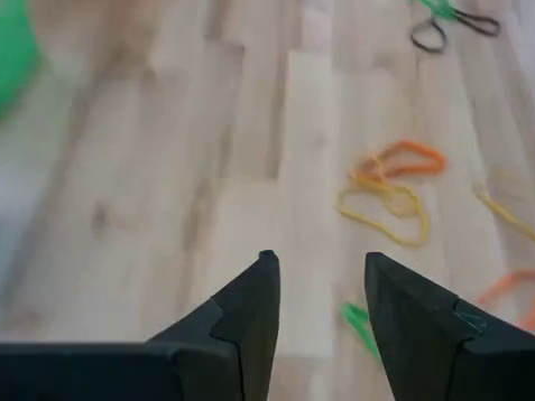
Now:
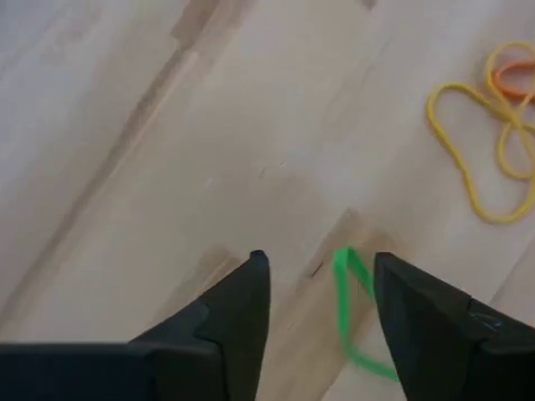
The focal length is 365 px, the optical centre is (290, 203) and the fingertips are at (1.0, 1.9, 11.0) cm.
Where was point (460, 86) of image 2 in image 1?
[346, 190]
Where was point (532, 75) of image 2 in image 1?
[376, 164]
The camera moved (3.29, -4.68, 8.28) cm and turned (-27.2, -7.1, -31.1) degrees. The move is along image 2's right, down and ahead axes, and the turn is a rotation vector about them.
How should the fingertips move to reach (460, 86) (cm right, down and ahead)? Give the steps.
Same point in image 1: (346, 190)
Lens distortion: small
Without the rotation = (346, 190) rotated by (27.2, 7.1, 31.1) degrees = (451, 57)
Disparity in y = 57 − 86 = -29 px
Pixels from centre = 57 − 203 = -146 px
Depth = (focal length × move down − pixels from centre × move ahead) / disparity = (365 × (-4.68) − (-146) × 8.28) / (-29) = (-1708.2 − (-1208.88)) / (-29) = -499.32 / (-29) = 17.2 cm
Right of the camera = (x − centre x) × depth / focal length = (460 − 290) × 17.2 / 365 = 8.0 cm
Down from the camera = (y − centre y) × depth / focal length = (86 − 203) × 17.2 / 365 = -5.5 cm
Offset = (right, down, depth) − fingertips = (8.0, -5.5, 17.2) − (1.0, 1.9, 11.0) = (7.0, -7.4, 6.2) cm
Between the fingers? no
